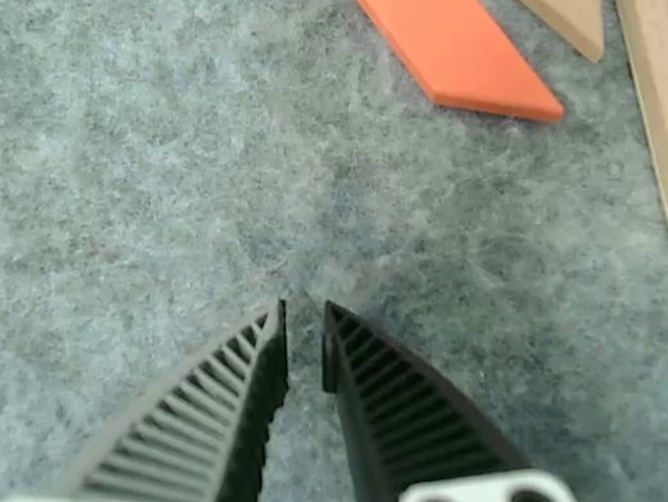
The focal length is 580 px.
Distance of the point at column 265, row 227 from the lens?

Maybe 15.2 centimeters.

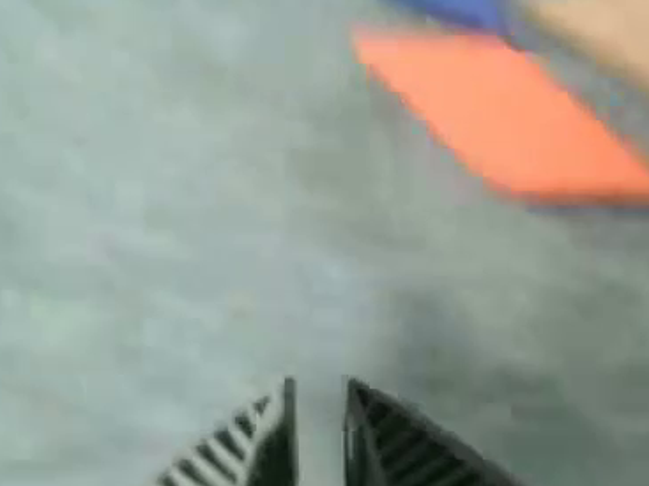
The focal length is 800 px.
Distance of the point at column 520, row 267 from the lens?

Maybe 15.5 centimeters.

